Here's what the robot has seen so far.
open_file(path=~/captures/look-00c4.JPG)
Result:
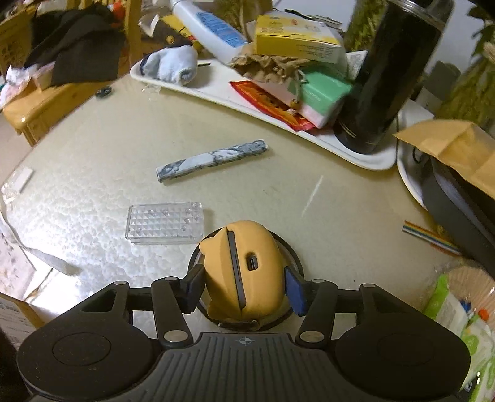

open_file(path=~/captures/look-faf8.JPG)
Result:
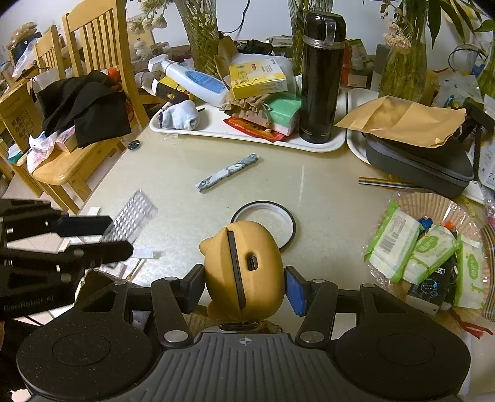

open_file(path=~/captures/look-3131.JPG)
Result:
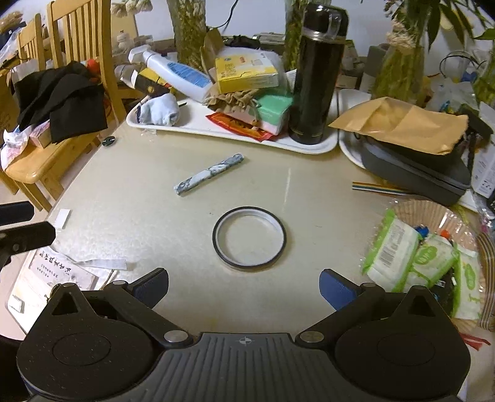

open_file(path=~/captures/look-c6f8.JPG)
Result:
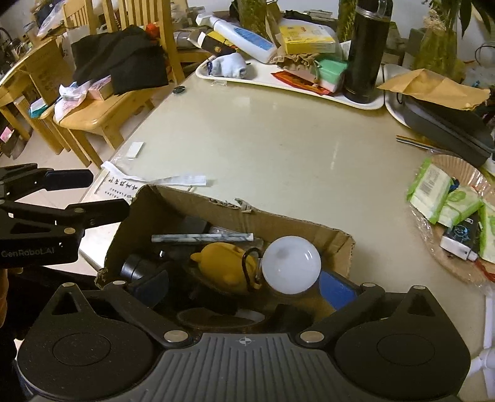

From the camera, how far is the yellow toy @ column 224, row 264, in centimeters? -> 20.7
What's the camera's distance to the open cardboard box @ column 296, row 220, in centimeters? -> 20.8
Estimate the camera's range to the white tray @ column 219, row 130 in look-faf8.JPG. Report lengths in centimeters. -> 44.5
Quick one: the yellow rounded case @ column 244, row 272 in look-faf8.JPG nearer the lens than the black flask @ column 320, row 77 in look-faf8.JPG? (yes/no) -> yes
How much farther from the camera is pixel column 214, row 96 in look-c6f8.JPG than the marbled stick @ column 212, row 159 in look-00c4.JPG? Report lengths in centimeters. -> 21.1
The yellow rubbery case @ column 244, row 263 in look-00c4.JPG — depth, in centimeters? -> 12.6
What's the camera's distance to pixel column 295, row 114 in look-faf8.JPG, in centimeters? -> 37.2
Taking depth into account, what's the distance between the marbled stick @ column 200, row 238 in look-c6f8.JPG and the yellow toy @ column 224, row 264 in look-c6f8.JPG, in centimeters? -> 5.7
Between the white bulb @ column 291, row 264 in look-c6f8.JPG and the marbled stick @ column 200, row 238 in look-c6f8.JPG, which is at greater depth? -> marbled stick
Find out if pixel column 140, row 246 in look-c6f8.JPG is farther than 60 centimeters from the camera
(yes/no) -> no
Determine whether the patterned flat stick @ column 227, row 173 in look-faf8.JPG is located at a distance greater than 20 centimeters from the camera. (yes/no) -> yes
